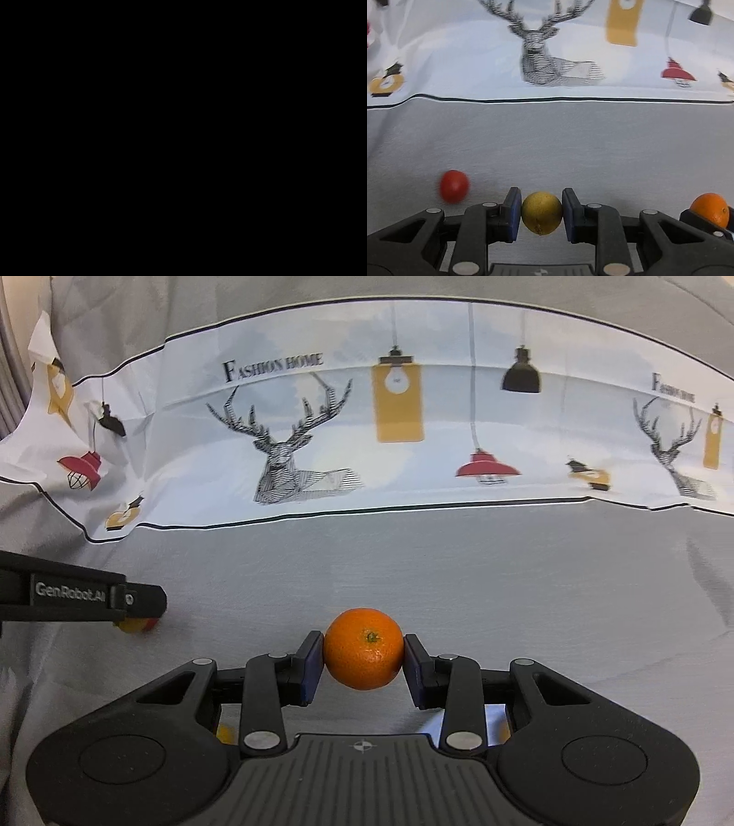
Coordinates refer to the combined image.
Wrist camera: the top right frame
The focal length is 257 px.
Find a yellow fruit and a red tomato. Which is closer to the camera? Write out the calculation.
Yellow fruit: at (542, 217), depth ≈ 13.4 cm
Red tomato: at (454, 186), depth ≈ 23.7 cm
Compare the depths: 13.4 < 23.7
Closer: yellow fruit
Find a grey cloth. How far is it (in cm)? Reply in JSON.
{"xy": [584, 149], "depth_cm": 30.8}
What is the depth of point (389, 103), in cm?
30.4
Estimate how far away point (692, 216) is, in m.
0.165
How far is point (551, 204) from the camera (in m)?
0.137
